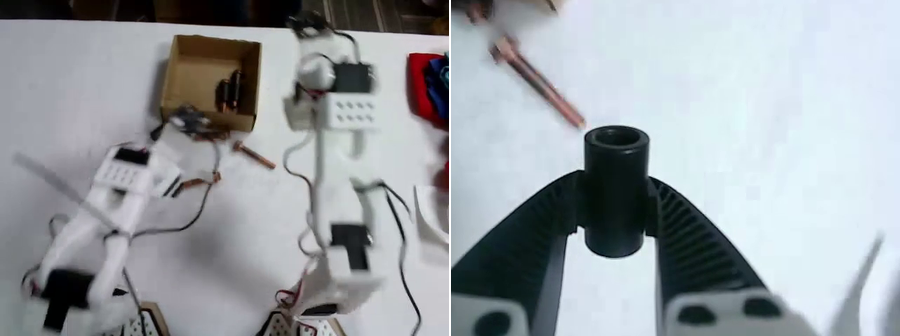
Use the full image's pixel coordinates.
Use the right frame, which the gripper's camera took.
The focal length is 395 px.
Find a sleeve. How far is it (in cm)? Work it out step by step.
Location: (616, 174)
Endpoints: (617, 125), (617, 258)
Size in pixels = 258 - 125 = 133 px
Actual size: about 4.4 cm
Depth = focal length * actual size / size in pixels = 395 * 4.4 / 133 = 13.1 cm
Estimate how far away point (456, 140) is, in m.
0.252
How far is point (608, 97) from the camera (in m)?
0.250
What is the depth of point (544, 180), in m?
0.258
